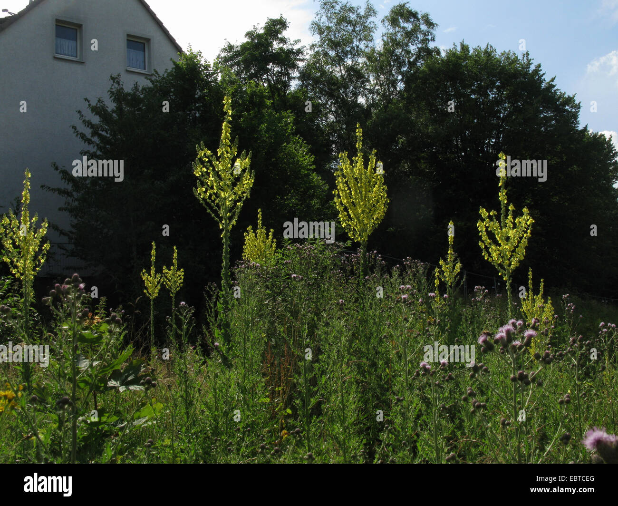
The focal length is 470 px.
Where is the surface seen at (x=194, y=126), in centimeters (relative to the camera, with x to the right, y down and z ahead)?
(-446, -492, 1820)

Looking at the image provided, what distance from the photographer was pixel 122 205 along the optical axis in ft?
49.5

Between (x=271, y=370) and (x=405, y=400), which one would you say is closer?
(x=405, y=400)

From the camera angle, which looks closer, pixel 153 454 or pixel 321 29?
pixel 153 454

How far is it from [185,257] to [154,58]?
10.4 m

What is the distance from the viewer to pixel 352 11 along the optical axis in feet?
91.9

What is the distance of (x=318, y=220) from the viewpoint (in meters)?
20.0

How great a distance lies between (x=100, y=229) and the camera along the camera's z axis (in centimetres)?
1492

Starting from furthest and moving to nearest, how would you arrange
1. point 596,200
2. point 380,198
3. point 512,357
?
1. point 596,200
2. point 380,198
3. point 512,357

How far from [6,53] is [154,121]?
6.13 m

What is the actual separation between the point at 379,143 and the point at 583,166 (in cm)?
1122

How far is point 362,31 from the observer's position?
2825 centimetres

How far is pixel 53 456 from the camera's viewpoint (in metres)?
3.05

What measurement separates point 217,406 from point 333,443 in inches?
35.7

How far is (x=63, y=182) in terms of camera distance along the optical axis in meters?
18.5

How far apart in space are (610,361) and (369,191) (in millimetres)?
3723

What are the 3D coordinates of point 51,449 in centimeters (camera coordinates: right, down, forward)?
(-171, 130, 310)

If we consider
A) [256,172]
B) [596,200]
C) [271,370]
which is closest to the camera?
[271,370]

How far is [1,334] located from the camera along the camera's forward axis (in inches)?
292

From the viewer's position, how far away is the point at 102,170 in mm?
15367

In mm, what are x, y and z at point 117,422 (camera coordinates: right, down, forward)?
(-1482, 1313, 3619)

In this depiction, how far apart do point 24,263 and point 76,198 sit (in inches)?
451

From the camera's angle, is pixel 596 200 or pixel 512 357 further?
pixel 596 200
